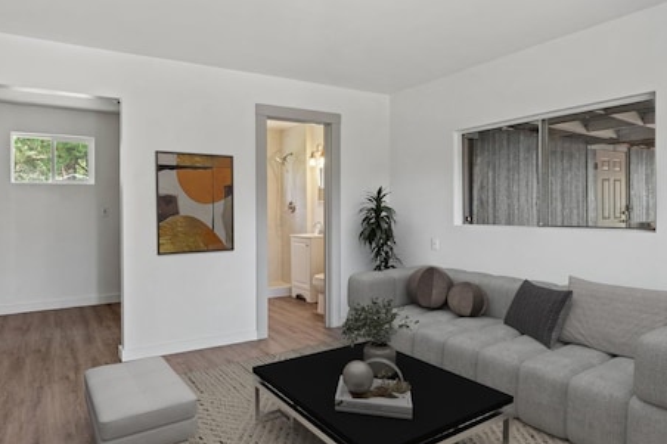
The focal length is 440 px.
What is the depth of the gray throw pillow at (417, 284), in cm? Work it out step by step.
Edge pixels: (426, 266), (419, 307)
Real span ≈ 38.9 cm
Span in pixels = √((426 - 419)² + (307 - 266)²) = 42 px
Depth = focal length · real span / span in pixels = 440 · 38.9 / 42 = 407.5 cm
